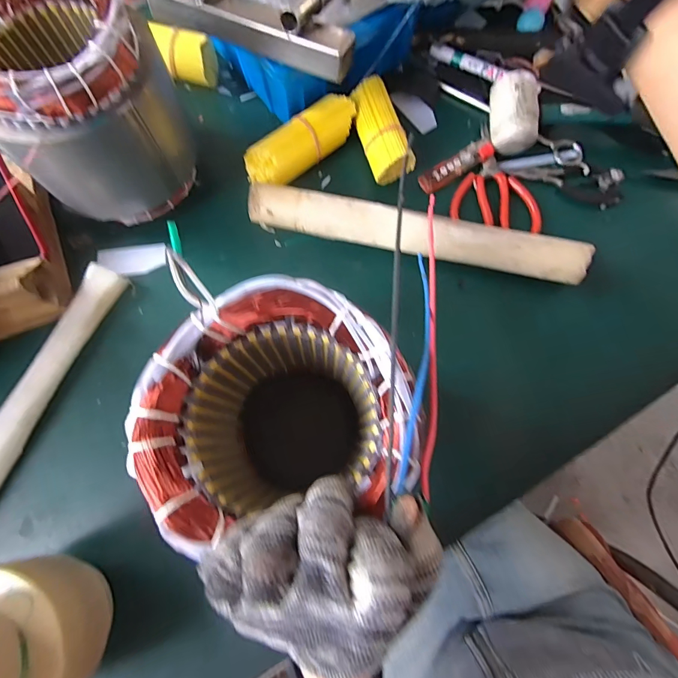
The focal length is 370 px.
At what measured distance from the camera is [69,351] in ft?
1.149

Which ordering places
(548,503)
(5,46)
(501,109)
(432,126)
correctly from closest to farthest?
(5,46) < (501,109) < (432,126) < (548,503)

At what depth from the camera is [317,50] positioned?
32.9 centimetres

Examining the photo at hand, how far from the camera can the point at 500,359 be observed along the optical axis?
40.6 cm

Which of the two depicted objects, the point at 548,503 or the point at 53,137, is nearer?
the point at 53,137

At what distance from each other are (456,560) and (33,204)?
621mm

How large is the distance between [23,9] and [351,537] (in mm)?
459

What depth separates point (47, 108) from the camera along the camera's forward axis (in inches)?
10.52

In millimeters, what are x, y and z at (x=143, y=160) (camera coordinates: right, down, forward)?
(-174, -158, 332)

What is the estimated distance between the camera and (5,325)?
13.88 inches

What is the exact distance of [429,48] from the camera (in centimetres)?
46.0

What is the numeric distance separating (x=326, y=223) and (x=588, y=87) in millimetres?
235

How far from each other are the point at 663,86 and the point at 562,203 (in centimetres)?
19.7

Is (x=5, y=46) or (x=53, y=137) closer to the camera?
(x=53, y=137)

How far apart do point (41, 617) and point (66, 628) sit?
0.017 meters

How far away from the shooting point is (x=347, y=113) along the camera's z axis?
1.323ft

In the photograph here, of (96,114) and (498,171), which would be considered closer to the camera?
(96,114)

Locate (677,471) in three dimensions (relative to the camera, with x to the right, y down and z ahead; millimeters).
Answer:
(926, 362, 1021)

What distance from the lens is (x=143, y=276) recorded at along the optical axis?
15.08 inches

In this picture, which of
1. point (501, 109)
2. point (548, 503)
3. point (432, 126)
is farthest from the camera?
point (548, 503)

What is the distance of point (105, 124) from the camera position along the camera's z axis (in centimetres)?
29.4

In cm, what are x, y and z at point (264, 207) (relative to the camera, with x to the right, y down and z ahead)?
(-7.5, -13.2, 37.6)

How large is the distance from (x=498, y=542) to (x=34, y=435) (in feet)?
1.726
